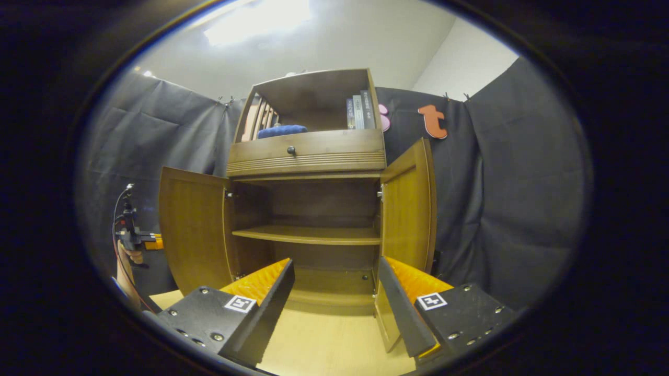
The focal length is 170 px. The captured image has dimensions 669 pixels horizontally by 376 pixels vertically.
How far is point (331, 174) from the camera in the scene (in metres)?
0.47

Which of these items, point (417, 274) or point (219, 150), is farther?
point (219, 150)

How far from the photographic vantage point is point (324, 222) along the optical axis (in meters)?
0.82

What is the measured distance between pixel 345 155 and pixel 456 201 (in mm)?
715

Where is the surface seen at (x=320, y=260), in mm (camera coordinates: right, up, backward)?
(-84, -423, -842)

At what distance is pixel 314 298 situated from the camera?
0.57m

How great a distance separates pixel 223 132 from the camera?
2.747ft

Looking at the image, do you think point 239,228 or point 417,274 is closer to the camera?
point 417,274

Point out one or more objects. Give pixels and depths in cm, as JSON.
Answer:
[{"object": "wooden shoe cabinet", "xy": [308, 151], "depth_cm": 47.9}]

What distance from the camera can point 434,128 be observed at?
0.82 meters

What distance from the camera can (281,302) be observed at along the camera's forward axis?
3.83 inches

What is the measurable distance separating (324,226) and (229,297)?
0.77 metres

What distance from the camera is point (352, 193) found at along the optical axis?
815 mm

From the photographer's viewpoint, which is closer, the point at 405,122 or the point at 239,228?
the point at 239,228

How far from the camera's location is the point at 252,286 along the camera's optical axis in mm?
92

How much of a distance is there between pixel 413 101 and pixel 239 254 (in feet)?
4.45

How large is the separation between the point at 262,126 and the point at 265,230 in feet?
2.04

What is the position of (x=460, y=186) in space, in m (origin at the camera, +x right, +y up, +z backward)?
(0.701, 0.035, -0.744)
